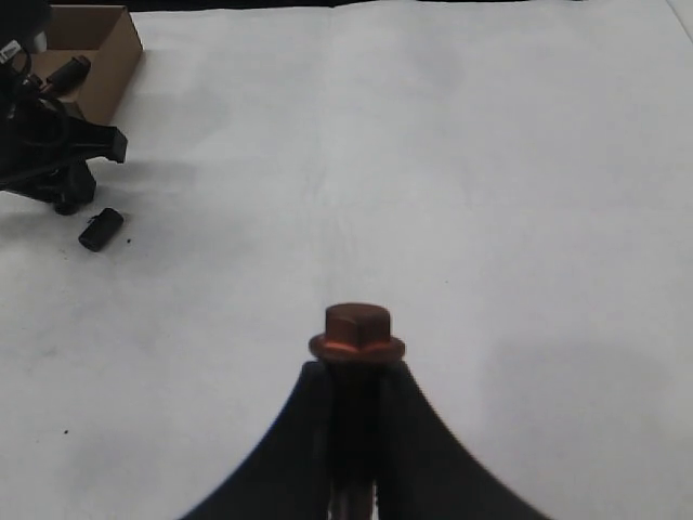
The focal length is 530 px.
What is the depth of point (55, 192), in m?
0.430
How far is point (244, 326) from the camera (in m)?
0.389
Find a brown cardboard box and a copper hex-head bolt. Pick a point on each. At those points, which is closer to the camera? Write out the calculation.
Brown cardboard box: at (104, 87), depth: about 50.3 cm
Copper hex-head bolt: at (357, 336), depth: about 10.3 cm
Compare the depths: 10.3 < 50.3
Closer: copper hex-head bolt
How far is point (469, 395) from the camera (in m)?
0.354
